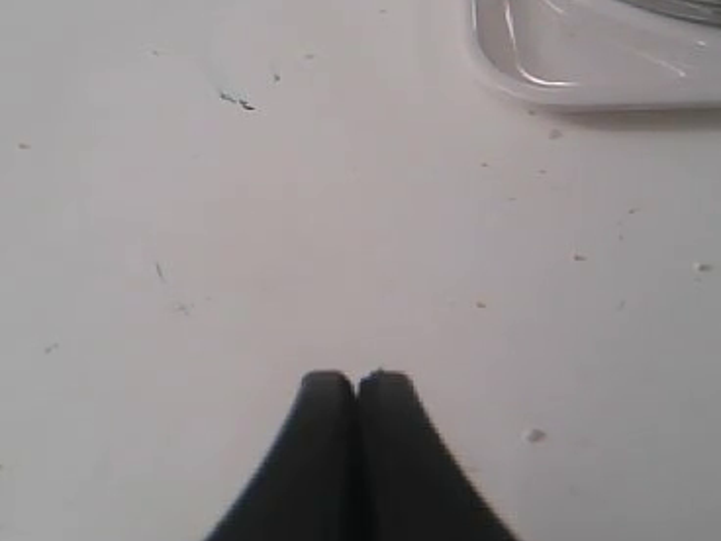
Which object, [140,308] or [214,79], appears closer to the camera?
[140,308]

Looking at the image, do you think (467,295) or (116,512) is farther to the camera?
(467,295)

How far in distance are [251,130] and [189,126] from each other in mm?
21

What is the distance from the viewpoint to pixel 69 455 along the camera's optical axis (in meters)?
0.237

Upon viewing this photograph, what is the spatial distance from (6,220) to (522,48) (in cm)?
17.3

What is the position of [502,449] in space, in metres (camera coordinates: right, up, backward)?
(0.033, -0.042, -0.233)

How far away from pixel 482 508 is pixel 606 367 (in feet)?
0.548

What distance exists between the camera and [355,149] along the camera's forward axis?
29.5 cm

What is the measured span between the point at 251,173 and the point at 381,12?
0.282 feet

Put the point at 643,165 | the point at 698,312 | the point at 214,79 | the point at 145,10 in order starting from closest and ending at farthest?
the point at 698,312, the point at 643,165, the point at 214,79, the point at 145,10

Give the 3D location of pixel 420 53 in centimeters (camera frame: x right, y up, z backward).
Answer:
(2.0, 7.3, -32.1)

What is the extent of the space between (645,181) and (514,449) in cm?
9.7

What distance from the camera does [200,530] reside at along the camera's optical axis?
8.82 inches

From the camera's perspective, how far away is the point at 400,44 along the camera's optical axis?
0.324m

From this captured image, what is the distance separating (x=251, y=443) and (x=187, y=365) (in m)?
0.029

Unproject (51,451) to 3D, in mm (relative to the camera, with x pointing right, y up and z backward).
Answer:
(-75, -43, -237)

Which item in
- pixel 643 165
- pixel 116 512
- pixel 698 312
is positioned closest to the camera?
pixel 116 512

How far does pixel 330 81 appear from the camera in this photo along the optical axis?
31.4cm

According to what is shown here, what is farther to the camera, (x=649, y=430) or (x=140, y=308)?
(x=140, y=308)

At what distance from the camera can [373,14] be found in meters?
0.334

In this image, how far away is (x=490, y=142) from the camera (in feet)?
0.968

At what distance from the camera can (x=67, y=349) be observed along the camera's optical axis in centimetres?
25.5

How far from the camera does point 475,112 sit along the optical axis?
0.303 meters
